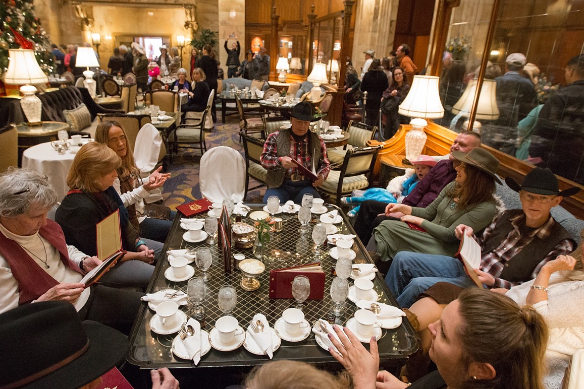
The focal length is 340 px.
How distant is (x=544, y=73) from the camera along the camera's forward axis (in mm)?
3336

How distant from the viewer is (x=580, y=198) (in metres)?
2.77

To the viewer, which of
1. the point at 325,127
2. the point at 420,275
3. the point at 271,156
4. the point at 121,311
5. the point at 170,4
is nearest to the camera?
the point at 121,311

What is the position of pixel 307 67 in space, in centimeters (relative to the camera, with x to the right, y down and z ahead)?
(49, -423, 1123)

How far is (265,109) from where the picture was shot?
789 cm

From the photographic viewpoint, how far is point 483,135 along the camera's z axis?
13.2 ft

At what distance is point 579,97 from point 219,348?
3.41 metres

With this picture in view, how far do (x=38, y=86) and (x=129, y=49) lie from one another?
7308 mm

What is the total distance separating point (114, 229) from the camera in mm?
2170

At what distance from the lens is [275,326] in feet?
5.27

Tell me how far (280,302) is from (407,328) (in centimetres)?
62

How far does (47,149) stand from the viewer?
3850 mm

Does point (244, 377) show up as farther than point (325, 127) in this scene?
No

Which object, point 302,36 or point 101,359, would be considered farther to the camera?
point 302,36

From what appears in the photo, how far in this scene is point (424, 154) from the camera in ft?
16.1

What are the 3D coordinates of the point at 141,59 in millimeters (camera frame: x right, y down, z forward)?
(-4872, -4362, 10689)

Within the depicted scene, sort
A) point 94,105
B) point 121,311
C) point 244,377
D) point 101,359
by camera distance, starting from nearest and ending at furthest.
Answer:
point 101,359 < point 244,377 < point 121,311 < point 94,105

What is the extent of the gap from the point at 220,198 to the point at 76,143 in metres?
2.00

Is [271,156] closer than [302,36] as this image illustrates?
Yes

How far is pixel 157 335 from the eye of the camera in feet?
5.11

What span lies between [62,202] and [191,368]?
1468 millimetres

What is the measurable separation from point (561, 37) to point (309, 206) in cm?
291

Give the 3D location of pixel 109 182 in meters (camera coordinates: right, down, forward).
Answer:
(-1.21, -0.08, 2.23)
